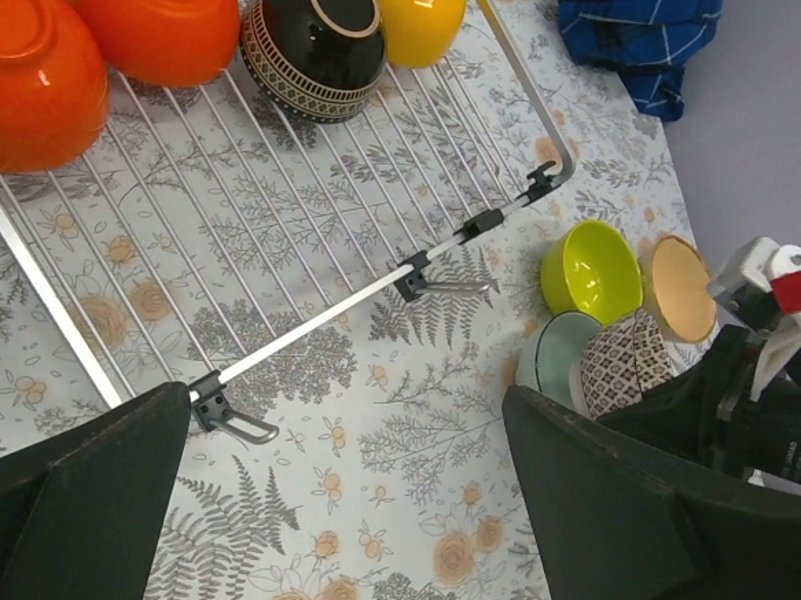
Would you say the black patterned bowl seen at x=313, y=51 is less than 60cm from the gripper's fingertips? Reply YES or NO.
YES
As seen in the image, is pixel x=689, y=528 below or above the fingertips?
below
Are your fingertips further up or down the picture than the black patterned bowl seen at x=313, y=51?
down
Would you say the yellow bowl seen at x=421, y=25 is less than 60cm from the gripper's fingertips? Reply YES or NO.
YES
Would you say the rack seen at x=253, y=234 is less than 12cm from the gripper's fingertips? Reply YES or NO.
NO
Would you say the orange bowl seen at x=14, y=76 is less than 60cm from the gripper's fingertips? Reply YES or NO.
YES
